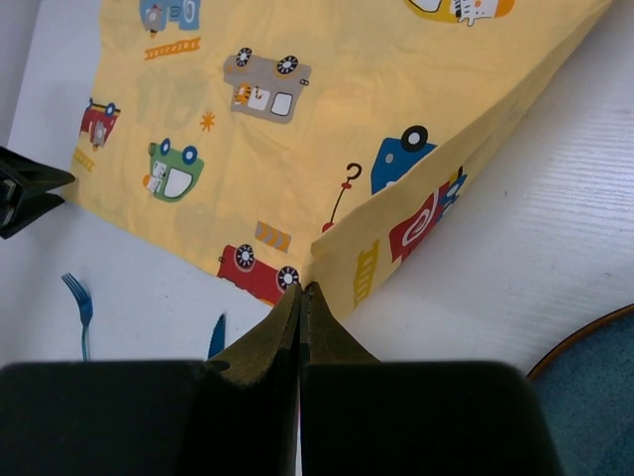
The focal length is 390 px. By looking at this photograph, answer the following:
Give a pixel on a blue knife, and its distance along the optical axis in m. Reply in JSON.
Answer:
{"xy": [216, 337], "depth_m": 0.321}

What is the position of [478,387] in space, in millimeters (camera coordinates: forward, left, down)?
(32, -13, 12)

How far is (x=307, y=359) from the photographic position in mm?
79

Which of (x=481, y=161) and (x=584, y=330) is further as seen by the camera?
(x=481, y=161)

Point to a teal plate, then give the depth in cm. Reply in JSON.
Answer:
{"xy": [593, 372], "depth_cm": 17.6}

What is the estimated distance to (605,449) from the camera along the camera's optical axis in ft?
0.567

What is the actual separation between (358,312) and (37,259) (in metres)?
0.476

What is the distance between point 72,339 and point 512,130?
1.580 ft

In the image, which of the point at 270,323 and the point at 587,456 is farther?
the point at 587,456

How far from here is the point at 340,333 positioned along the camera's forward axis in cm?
9.4

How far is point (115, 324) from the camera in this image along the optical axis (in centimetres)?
40.1

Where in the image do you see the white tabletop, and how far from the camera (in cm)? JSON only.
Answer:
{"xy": [555, 228], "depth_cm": 20.0}

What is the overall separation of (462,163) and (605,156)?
7.2 cm

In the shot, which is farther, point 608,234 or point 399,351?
point 399,351

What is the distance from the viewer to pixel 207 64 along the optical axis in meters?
0.368

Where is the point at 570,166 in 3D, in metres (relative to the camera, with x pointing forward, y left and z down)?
(0.200, -0.129, -0.038)

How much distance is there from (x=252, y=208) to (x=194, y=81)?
0.512ft

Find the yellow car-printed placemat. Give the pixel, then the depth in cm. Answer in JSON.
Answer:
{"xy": [297, 128], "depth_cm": 29.8}

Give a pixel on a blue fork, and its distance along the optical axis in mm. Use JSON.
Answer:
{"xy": [77, 295], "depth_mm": 438}

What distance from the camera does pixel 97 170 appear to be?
0.457m

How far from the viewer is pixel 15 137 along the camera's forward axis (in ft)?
1.954

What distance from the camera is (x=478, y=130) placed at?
187mm
